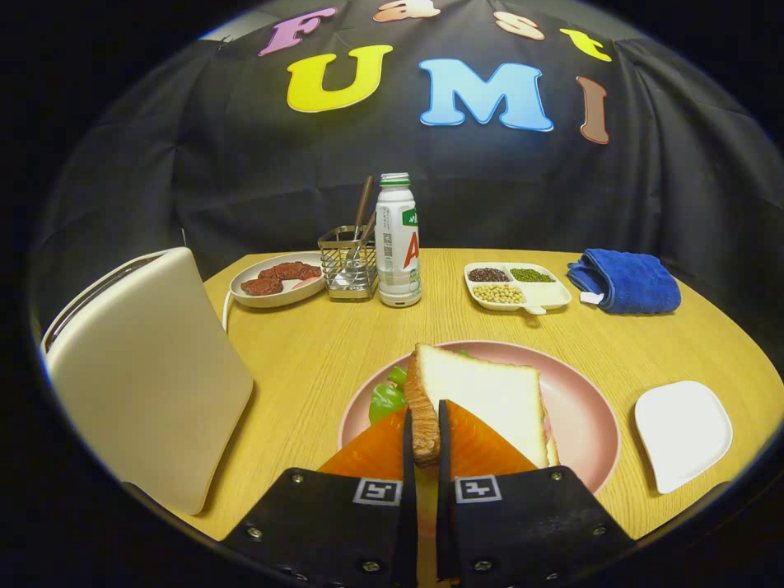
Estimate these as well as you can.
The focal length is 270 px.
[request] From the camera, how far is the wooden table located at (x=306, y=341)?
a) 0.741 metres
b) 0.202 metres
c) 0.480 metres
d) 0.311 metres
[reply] d
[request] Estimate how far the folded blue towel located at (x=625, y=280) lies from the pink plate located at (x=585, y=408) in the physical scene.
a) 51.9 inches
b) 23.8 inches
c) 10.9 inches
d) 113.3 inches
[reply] c
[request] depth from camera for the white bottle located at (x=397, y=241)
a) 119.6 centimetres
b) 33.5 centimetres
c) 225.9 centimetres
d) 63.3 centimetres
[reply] b
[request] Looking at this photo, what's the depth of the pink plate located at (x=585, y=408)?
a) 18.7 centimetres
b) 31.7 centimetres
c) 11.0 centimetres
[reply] a
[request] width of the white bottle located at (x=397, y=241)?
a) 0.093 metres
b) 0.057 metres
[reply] b
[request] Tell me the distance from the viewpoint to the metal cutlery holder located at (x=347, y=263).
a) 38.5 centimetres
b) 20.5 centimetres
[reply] a
